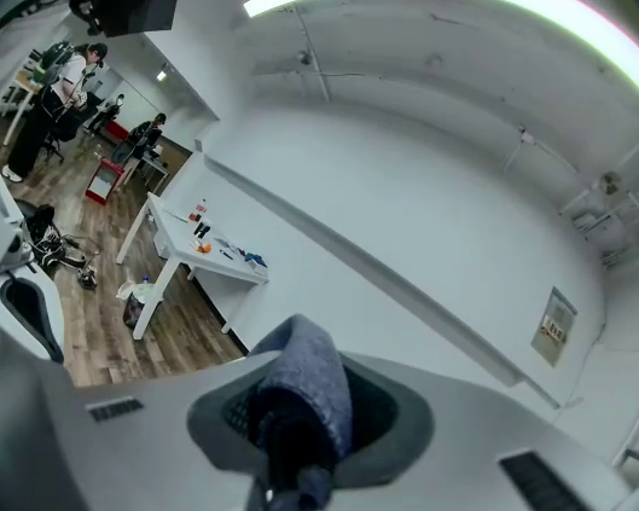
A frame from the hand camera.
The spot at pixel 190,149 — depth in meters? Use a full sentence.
Measured from the camera, the spot at pixel 190,149 is 3.11 m away.

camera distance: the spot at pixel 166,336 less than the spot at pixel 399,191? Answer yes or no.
Yes

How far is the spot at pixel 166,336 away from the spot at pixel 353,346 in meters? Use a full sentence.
The spot at pixel 353,346 lies at a distance from the spot at pixel 166,336 of about 1.50 m.

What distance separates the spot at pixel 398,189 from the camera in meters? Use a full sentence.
Seen from the camera, the spot at pixel 398,189 lies at a depth of 1.52 m.

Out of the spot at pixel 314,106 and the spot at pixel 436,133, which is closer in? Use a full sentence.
Between the spot at pixel 314,106 and the spot at pixel 436,133, the one more in the foreground is the spot at pixel 436,133.

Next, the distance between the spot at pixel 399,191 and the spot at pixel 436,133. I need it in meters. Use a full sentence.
The distance of the spot at pixel 399,191 from the spot at pixel 436,133 is about 0.92 m.

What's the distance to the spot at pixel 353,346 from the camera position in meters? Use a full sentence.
The spot at pixel 353,346 has a depth from the camera of 1.37 m.

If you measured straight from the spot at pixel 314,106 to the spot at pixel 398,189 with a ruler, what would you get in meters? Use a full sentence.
The vector from the spot at pixel 314,106 to the spot at pixel 398,189 has a length of 1.81 m.

